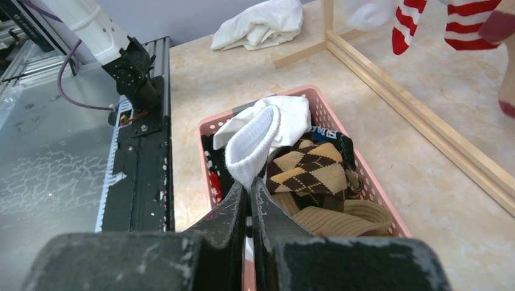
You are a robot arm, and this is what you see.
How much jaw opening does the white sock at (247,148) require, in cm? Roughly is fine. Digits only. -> 2
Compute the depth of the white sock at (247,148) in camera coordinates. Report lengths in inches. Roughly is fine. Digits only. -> 6
